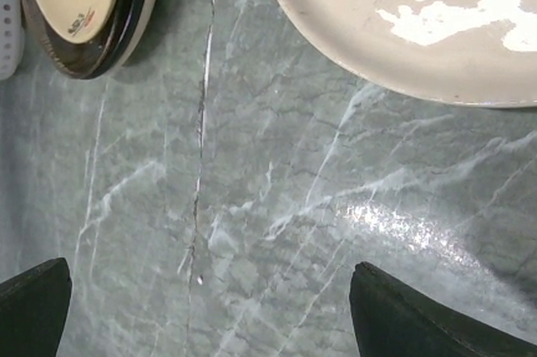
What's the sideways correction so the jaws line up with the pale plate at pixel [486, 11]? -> That's 78 millimetres to the right.
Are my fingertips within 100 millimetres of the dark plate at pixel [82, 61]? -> No
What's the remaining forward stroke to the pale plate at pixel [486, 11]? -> Around 48 millimetres to go.
